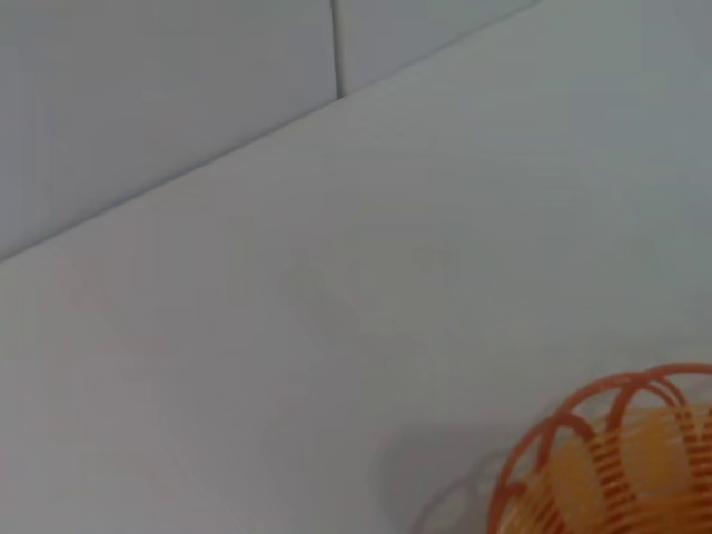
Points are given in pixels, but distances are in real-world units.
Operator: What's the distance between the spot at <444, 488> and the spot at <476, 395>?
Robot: 0.040 m.
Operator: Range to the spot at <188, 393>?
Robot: 0.272 m.
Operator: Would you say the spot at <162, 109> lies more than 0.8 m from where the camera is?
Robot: No.
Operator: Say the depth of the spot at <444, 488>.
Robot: 0.238 m.
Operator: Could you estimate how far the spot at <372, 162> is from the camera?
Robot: 0.362 m.
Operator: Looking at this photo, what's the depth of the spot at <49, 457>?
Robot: 0.257 m.
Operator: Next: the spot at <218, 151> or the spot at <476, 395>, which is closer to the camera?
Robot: The spot at <476, 395>.
